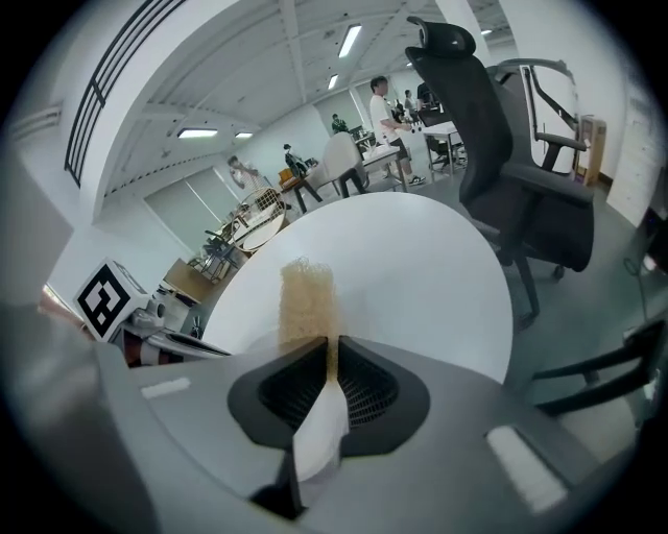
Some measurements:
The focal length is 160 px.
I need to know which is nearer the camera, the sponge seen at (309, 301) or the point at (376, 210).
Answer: The sponge seen at (309, 301).
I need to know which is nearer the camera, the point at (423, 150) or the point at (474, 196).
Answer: The point at (474, 196).
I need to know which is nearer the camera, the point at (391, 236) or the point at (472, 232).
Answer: The point at (472, 232).
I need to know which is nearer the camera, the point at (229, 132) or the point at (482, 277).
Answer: The point at (482, 277).
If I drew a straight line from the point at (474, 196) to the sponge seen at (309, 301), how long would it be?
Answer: 0.714 metres.
